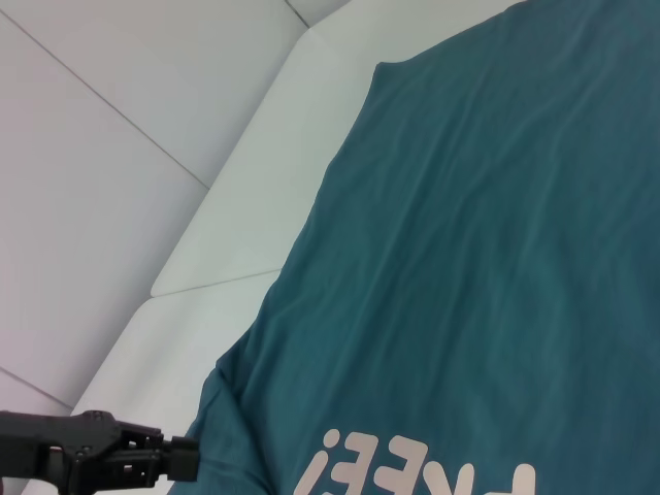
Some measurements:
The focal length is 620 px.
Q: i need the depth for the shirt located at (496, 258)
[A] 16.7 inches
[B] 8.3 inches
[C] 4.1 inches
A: A
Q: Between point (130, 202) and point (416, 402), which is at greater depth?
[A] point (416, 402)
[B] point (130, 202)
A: B
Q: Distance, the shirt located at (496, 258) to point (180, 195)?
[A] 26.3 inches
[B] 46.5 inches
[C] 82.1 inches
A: A
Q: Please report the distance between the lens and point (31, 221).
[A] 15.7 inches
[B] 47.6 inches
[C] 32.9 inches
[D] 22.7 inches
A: C
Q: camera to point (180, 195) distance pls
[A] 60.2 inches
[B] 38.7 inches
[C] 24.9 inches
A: B
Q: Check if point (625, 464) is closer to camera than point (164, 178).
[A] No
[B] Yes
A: B
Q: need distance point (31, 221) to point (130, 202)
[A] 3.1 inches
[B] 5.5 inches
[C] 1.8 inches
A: B
